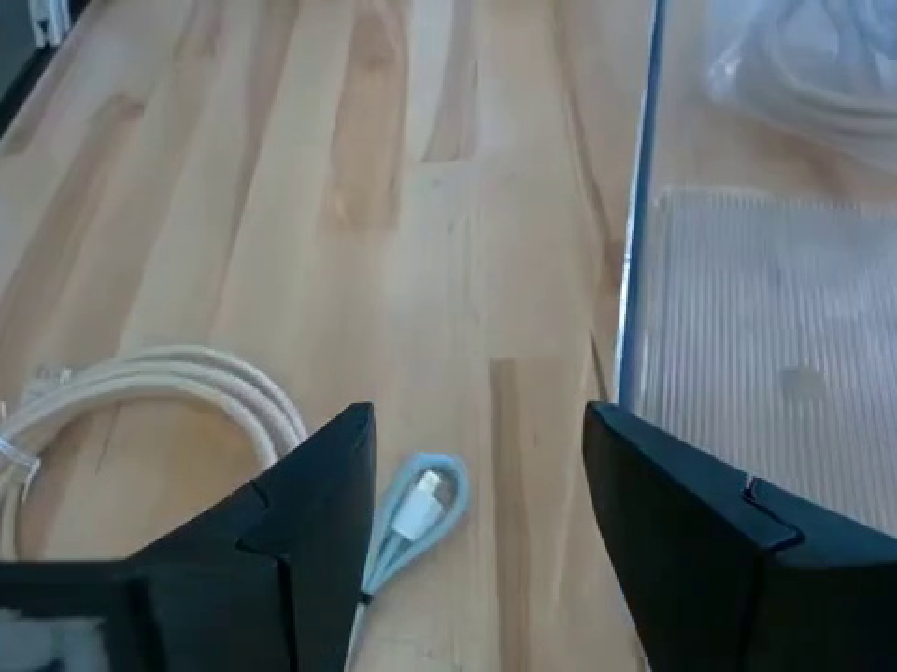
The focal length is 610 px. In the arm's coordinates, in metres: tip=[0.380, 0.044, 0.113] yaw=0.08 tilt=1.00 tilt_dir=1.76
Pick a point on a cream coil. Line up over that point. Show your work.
Cream coil: pixel (124, 420)
Where the gripper would land: (528, 594)
Error right in the picture ≈ -0.166 m
Error up in the picture ≈ 0.073 m
Picture right, in the arm's axes = (cos(yaw), sin(yaw)) = (cos(0.08), sin(0.08)) = (0.997, 0.080)
Picture up, in the arm's axes = (-sin(yaw), cos(yaw)) = (-0.080, 0.997)
Move = error right × picture right + error up × picture up = -0.166 × (0.997, 0.080) + 0.073 × (-0.080, 0.997) = (-0.171, 0.060) m
New position = tip + move = (0.380, 0.044) + (-0.171, 0.060) = (0.209, 0.104) m
Length of the move = √((-0.171)² + 0.060²) = 0.181 m
Lined up to begin with (within 0.02 m)? 0.181 ≥ 0.02, so no
